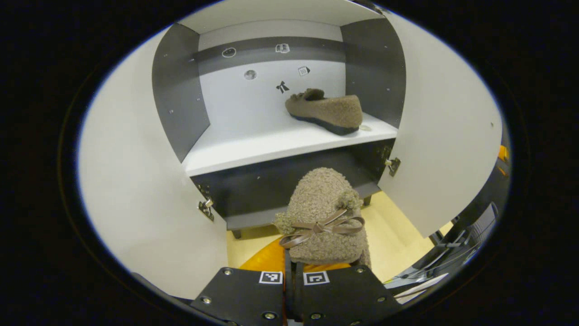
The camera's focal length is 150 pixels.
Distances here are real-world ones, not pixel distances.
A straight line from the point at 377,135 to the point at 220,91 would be 40 cm long.
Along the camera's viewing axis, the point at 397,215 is 35 cm out.
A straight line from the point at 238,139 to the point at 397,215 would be 51 cm long.
